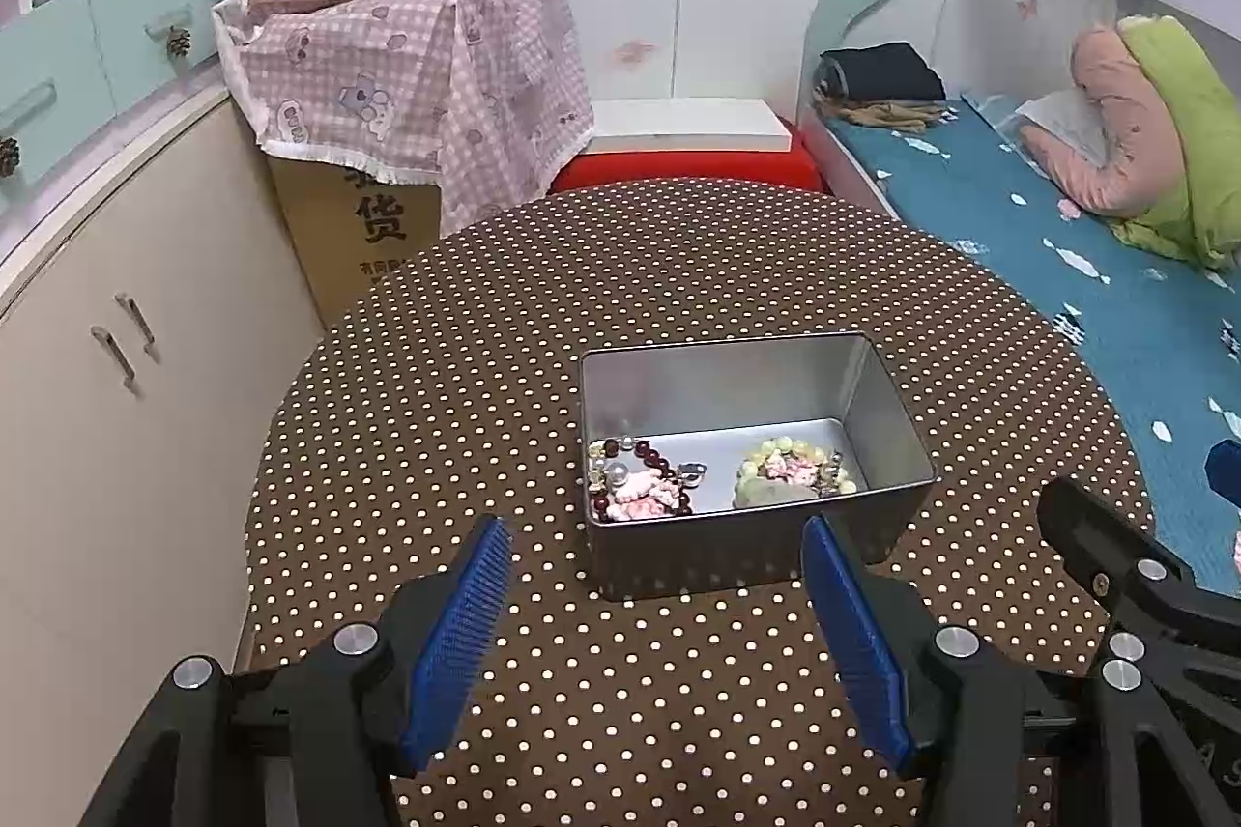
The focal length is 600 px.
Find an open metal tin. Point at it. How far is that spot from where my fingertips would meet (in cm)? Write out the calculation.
Where the fingertips would meet: pixel (659, 531), depth ≈ 13.1 cm
Open metal tin: pixel (890, 431), depth ≈ 26.6 cm
Forward = object depth − fingertip depth = 26.6 − 13.1 = 13.5 cm
Right of the fingertips ≈ 10.8 cm
Down from the fingertips ≈ -0.9 cm
Distance = √(forward² + right² + down²) = √(13.5² + 10.8² + (-0.9)²) = 17.3 cm
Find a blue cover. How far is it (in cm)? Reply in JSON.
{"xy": [1092, 287], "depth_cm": 95.3}
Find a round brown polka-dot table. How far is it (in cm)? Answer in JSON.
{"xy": [485, 345], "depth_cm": 37.9}
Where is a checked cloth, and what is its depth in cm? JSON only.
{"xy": [407, 46], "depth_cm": 77.3}
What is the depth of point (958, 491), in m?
0.299
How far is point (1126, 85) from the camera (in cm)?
99.5
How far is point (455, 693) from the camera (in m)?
0.080
